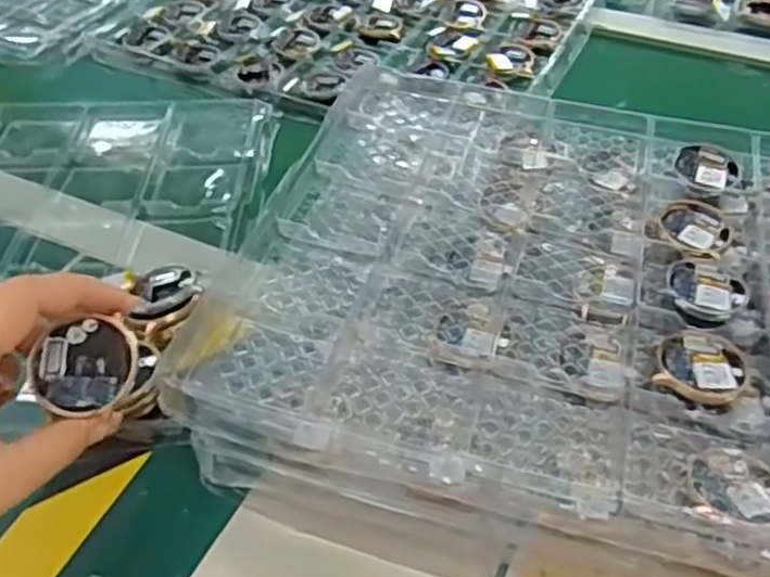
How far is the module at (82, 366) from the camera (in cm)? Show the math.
Opposite edges: (26, 366), (137, 366)
Real size ~ 4.9 cm
Apparent size = 137 - 26 = 111 px
Focal length ~ 760 px
Depth = focal length * real size / apparent size = 760 * 4.9 / 111 = 33.5 cm
